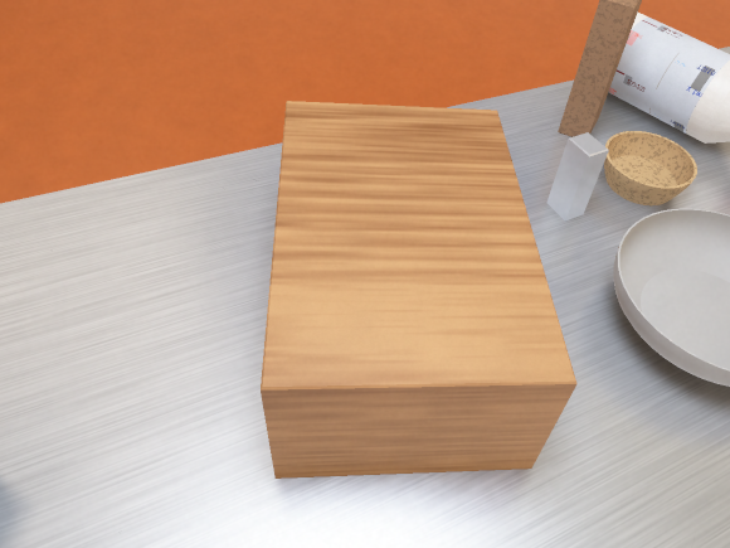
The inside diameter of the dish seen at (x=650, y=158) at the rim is 6 centimetres.
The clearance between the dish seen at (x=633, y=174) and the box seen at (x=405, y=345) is 10 centimetres.
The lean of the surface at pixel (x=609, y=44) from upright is 0°.
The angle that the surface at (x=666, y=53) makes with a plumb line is 51°.
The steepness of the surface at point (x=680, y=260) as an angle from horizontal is 27°.
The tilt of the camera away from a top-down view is 43°.
